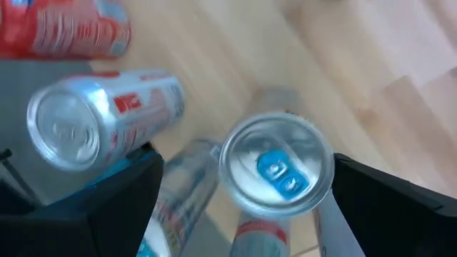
Input: Suppose a coordinate system puts the silver can at (x=97, y=113) at a lower x than the Diet Coke can at (x=191, y=178). Toward which image side, left or right, does x increase?
Output: right
Input: If I nudge the silver-and-red can at (x=260, y=241) closer to the Diet Coke can at (x=191, y=178), which way does it travel in the photo, right or left?
Output: left
Input: When rendering a z-buffer whose values increase with distance from the camera, which has the smaller value, the silver-and-red can at (x=260, y=241) or the silver can at (x=97, y=113)?
Output: the silver can
Input: Dragging both straight at the camera, does the silver can at (x=97, y=113) reach it after the silver-and-red can at (x=260, y=241)?
Output: no
